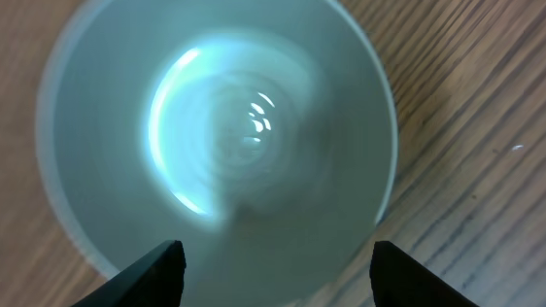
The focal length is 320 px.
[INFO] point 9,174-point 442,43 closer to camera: point 442,43
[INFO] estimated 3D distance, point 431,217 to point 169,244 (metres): 0.11
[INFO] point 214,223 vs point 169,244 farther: point 214,223
